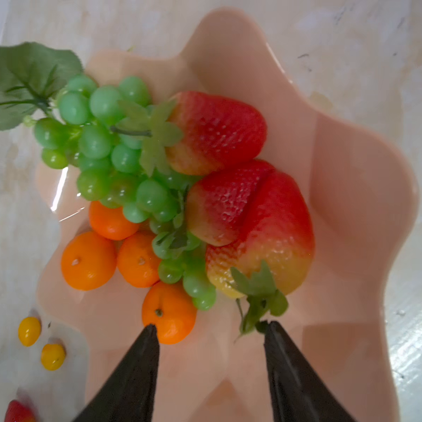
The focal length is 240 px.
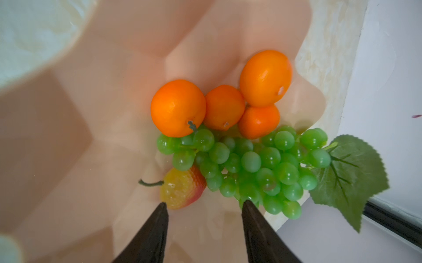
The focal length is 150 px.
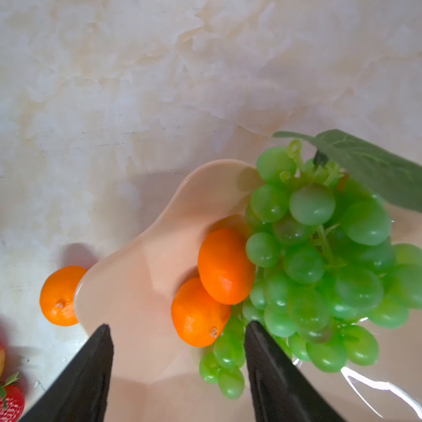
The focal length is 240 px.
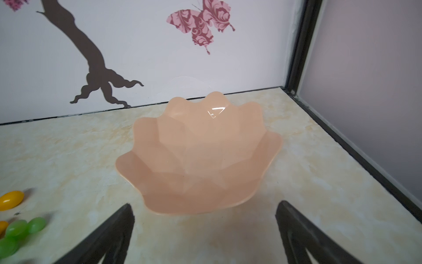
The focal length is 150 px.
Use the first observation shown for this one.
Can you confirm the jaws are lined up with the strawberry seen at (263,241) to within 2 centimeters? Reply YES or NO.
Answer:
NO.
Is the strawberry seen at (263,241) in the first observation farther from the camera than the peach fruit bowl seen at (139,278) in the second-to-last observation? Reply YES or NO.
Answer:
NO.
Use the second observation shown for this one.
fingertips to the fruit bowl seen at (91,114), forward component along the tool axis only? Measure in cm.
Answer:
1.6 centimeters.
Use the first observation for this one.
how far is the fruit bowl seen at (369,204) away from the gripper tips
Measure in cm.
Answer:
8.1 centimeters.
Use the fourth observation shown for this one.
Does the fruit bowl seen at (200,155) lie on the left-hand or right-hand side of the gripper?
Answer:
Left.
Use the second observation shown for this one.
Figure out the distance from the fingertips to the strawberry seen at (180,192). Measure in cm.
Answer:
4.2 centimeters.
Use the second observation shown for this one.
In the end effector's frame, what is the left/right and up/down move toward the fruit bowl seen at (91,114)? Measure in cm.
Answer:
Left by 6.6 centimeters and up by 5.6 centimeters.
